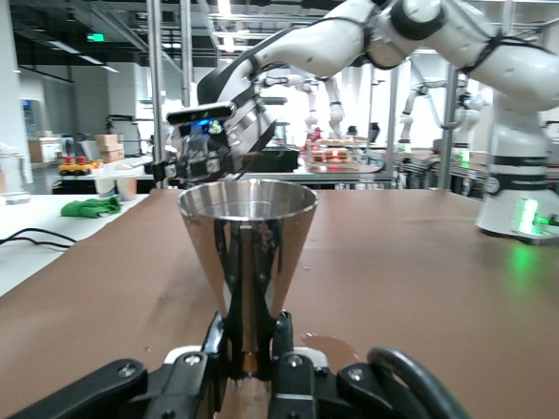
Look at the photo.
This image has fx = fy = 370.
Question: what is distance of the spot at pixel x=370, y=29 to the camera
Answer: 695 millimeters

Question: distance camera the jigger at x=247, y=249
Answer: 108 millimeters

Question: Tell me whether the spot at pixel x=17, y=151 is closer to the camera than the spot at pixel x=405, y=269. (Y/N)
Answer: N

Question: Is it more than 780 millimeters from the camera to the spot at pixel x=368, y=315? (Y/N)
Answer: N

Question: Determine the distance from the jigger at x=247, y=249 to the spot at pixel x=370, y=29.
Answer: 708 millimeters

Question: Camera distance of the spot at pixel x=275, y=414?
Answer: 91 millimeters

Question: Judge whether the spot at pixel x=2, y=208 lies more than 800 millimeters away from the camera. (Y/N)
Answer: Y

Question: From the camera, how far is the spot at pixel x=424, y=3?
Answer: 659 millimeters

